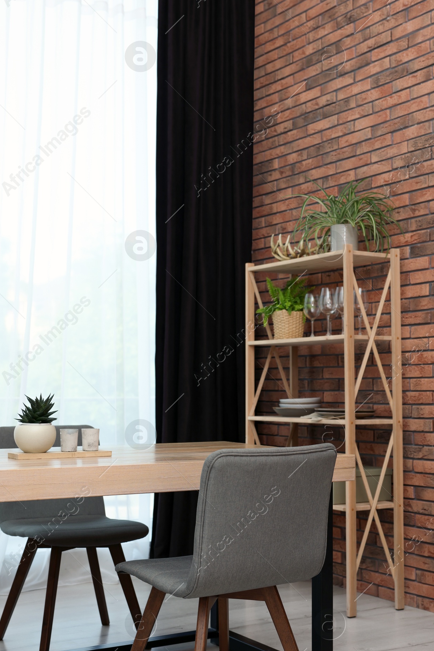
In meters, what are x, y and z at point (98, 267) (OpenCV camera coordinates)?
(-0.60, -0.30, 4.08)

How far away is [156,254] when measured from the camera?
425 centimetres

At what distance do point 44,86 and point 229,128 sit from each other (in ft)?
3.64

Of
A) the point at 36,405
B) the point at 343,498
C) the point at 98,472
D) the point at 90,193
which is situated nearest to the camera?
the point at 98,472

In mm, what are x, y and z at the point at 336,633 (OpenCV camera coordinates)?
(459, 1183, 3021)

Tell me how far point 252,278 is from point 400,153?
3.20ft

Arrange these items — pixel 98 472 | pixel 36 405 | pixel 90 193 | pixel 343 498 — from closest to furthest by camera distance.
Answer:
pixel 98 472, pixel 36 405, pixel 343 498, pixel 90 193

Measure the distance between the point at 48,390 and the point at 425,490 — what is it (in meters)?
1.84

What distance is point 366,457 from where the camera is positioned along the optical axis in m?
3.75

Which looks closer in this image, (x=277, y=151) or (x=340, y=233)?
(x=340, y=233)

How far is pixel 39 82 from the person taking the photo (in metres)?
3.95

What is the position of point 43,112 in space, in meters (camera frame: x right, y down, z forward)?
(-0.86, -1.06, 3.99)

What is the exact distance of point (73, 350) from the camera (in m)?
3.97

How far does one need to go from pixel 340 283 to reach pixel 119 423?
52.7 inches

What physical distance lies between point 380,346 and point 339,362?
0.31 m

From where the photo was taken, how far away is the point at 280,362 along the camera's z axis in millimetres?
4357

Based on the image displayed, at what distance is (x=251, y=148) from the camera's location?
4.68 metres

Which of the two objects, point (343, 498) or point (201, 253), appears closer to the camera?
point (343, 498)

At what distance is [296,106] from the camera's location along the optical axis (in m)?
4.36

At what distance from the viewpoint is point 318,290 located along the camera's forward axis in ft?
13.6

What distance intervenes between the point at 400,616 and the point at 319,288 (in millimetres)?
1679

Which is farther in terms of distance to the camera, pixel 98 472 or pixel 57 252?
pixel 57 252

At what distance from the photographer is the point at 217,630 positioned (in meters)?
2.77
